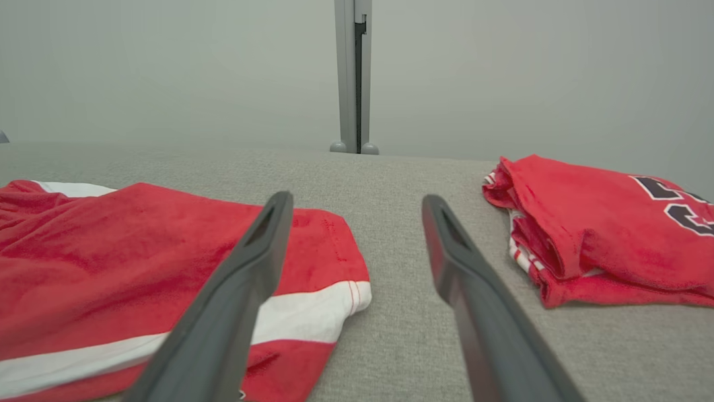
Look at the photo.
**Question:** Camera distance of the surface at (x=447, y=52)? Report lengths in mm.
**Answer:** About 585 mm from the camera.

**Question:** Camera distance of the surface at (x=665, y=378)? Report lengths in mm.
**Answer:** About 187 mm from the camera.

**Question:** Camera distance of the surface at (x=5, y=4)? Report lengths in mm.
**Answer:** About 658 mm from the camera.

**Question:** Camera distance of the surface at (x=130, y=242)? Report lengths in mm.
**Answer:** About 212 mm from the camera.

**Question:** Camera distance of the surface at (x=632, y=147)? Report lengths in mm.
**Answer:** About 625 mm from the camera.

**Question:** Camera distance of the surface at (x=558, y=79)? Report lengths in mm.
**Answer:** About 580 mm from the camera.

